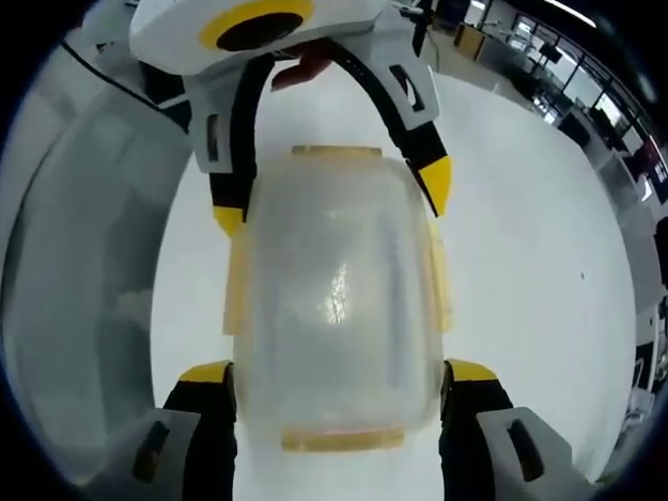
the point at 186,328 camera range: 16.5 centimetres
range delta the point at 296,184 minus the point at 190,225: -3.2 centimetres
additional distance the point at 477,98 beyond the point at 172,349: 18.9 centimetres
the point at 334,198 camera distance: 17.0 centimetres
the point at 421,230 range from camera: 16.6 centimetres
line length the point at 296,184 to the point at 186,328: 16.0 centimetres
